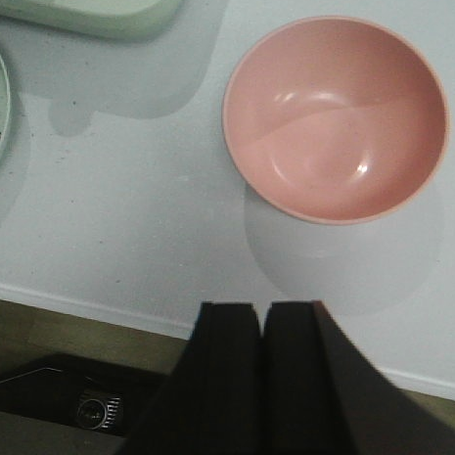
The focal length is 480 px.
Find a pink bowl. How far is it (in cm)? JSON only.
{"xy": [336, 112], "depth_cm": 33.5}
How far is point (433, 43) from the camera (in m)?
0.365
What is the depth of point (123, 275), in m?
0.318
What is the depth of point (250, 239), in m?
0.325
